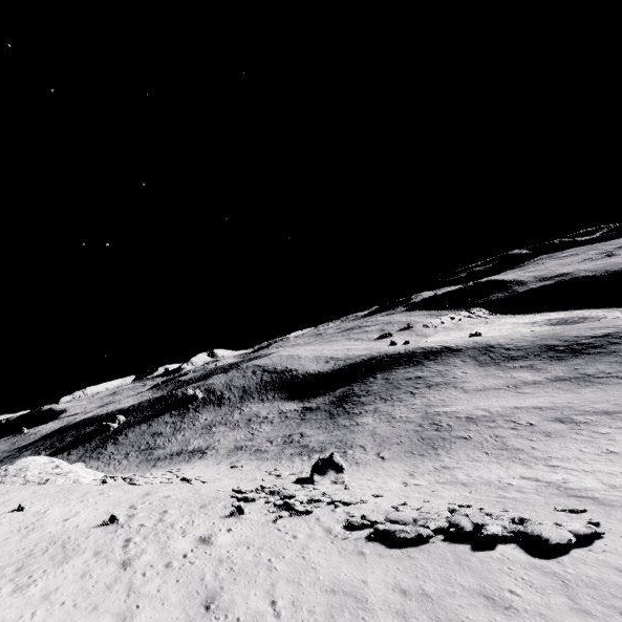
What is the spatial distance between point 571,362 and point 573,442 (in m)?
32.7

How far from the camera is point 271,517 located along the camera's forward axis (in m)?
18.0

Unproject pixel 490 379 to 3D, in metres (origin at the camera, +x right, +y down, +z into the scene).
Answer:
(28.78, 11.19, 54.44)

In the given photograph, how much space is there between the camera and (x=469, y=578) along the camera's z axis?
36.5 feet

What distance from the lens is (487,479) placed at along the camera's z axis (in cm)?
2375

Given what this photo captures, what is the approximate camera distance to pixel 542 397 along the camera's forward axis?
41.3m

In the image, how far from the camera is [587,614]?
366 inches

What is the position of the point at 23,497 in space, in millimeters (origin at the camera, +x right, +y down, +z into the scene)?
(-20289, 13284, 23525)

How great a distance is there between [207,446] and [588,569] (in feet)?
208

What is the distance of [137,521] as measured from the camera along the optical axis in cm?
1823

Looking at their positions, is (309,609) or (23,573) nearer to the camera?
(309,609)

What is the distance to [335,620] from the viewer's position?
9.86m

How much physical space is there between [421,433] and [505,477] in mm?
13489

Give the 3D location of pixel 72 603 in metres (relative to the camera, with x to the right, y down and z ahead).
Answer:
(-8.08, 9.98, 11.37)

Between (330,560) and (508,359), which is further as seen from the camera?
(508,359)

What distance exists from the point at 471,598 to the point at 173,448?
71416mm

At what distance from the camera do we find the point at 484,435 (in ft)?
105

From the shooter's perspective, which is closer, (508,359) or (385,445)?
(385,445)

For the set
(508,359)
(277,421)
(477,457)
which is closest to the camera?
(477,457)

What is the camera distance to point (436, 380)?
59.7 m

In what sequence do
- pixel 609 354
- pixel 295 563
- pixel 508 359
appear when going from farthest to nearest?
pixel 508 359, pixel 609 354, pixel 295 563

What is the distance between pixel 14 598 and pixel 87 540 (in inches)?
168

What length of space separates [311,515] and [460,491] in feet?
35.1
